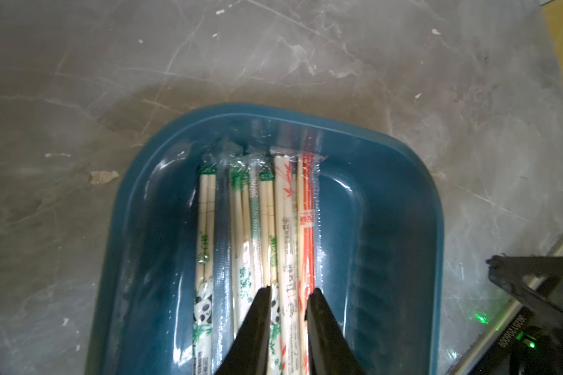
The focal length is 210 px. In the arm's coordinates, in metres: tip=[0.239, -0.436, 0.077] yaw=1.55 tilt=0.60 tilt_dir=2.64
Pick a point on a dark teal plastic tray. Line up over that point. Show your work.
Dark teal plastic tray: at (380, 262)
Where the gripper would land: (264, 266)
Offset right in the image ≈ 0.083 m
Offset up in the image ≈ -0.002 m
Image right, in the arm's axes = (cos(yaw), sin(yaw)) = (cos(1.55), sin(1.55)) = (0.021, 1.000)
Image up, in the arm's axes = (-sin(yaw), cos(yaw)) = (-1.000, 0.021)
Move = offset right × image right + offset up × image up = 0.083 × (0.021, 1.000) + (-0.002) × (-1.000, 0.021) = (0.004, 0.083) m
Target = tip + move = (0.239, -0.436) + (0.004, 0.083) = (0.243, -0.353) m
Length of the move = √(0.004² + 0.083²) = 0.083 m
Lined up before the move (within 0.02 m)? 0.083 ≥ 0.02, so no
